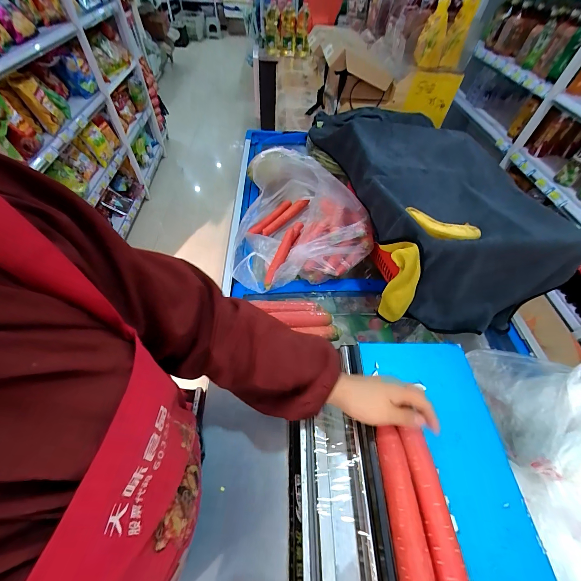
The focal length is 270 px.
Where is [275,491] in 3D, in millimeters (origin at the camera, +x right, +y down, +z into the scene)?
(-22, 291, 393)

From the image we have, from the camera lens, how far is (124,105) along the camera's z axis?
7.198 ft

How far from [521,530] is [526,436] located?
0.703 feet

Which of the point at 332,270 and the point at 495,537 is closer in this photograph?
the point at 495,537

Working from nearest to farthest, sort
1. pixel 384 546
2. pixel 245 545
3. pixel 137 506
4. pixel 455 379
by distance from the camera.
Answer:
pixel 137 506, pixel 384 546, pixel 245 545, pixel 455 379

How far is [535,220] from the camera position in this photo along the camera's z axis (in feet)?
2.032

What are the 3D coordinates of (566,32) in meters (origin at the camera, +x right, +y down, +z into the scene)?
(1.139, -1.064, 1.123)

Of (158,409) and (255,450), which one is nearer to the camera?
(158,409)

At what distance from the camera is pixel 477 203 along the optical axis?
688 millimetres

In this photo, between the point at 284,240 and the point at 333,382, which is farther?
the point at 284,240

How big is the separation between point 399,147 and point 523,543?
87.9 centimetres

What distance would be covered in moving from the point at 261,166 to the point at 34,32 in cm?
139.1

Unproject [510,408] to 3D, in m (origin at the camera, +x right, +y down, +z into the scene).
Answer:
(0.437, 0.234, 0.540)

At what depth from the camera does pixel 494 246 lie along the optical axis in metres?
0.545

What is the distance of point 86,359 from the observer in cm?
17.3

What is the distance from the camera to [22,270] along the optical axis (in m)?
0.166

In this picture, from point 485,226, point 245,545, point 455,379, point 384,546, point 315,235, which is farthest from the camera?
point 315,235

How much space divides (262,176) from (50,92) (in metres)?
1.362

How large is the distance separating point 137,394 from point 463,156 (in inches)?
38.04

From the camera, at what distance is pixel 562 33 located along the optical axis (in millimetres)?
1132

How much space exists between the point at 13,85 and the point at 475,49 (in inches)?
86.26

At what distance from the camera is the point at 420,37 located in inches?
43.00

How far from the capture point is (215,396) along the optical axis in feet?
1.528
